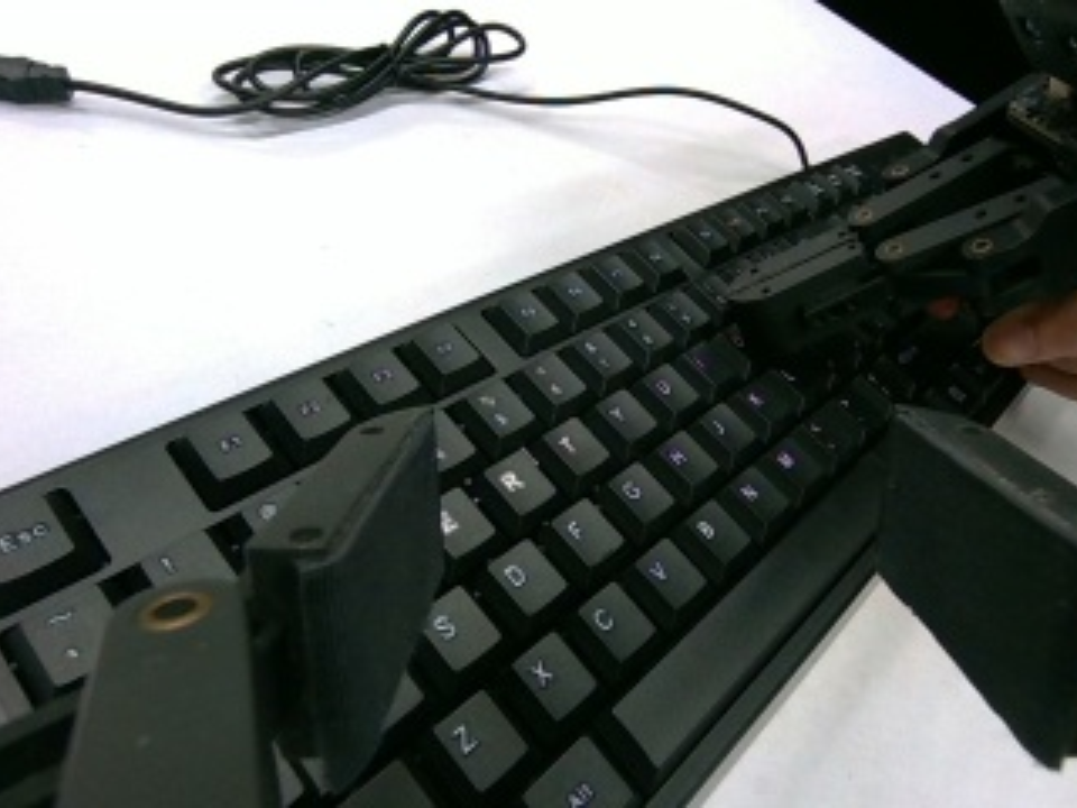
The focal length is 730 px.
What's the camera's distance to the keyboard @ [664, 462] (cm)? 19 cm
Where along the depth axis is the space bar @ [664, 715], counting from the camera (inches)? 6 in
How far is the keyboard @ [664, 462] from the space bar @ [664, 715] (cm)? 6 cm
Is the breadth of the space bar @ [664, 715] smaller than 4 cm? yes
